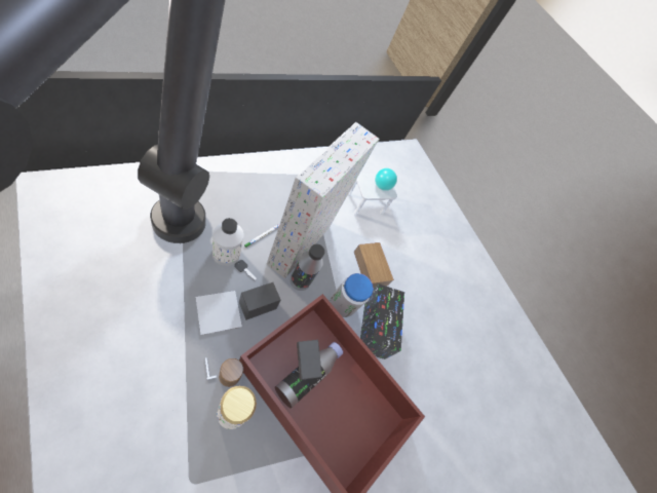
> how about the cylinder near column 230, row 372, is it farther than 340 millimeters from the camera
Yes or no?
Yes
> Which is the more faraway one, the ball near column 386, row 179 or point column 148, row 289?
The ball near column 386, row 179
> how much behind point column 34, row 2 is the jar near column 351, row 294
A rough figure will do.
449 millimeters
